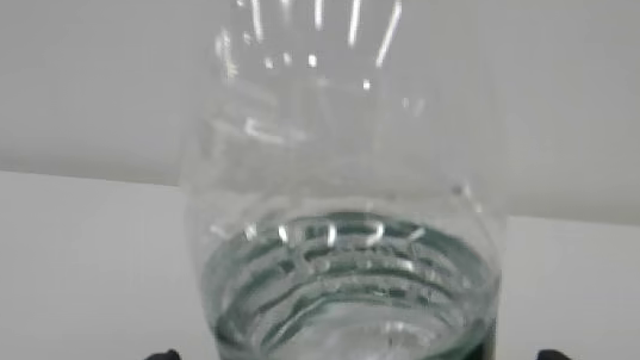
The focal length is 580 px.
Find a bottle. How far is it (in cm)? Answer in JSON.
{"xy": [342, 177], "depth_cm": 33.6}
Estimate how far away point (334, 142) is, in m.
0.34
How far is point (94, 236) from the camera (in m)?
0.30
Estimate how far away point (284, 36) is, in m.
0.31
